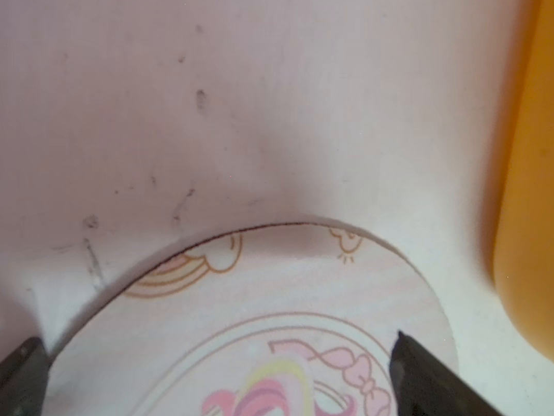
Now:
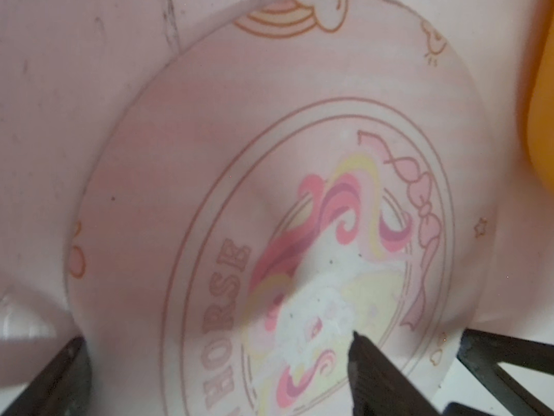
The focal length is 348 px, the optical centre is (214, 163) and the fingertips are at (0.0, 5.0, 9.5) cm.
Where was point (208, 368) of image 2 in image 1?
out of view
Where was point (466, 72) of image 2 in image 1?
[393, 251]
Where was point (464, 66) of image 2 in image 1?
[390, 247]
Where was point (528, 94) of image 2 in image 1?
[492, 232]
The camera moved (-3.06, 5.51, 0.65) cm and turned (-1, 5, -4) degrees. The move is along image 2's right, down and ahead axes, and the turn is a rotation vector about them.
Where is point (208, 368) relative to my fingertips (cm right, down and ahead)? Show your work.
In image 1: out of view, so can't triangulate
Depth by eye ≈ 10.7 cm
Right of the camera ≈ -0.2 cm
Down from the camera ≈ 5.9 cm
From the fingertips = (right, down, depth) − fingertips = (-0.2, 5.9, 10.7) − (0.0, 5.0, 9.5) = (-0.2, 0.9, 1.2) cm
Is that point where the fingertips would close? maybe
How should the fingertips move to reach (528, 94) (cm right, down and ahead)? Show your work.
In image 1: (492, 232)
Lens distortion: small
Without the rotation = (492, 232) rotated by (1, -5, 4) degrees = (440, 239)
Shift in y = 239 − 94 = 145 px
Pixels from centre = 239 − 163 = 76 px
Depth = (focal length × move down − pixels from centre × move ahead) ÷ shift = (348 × 5.51 − 76 × 0.65) ÷ 145 = (1917.48 − 49.4) ÷ 145 = 1868.08 ÷ 145 = 12.9 cm
Right of the camera ≈ 11.7 cm
Down from the camera ≈ -2.4 cm
From the fingertips = (right, down, depth) − fingertips = (11.7, -2.4, 12.9) − (0.0, 5.0, 9.5) = (11.7, -7.4, 3.4) cm
Is that point where the fingertips would close? no
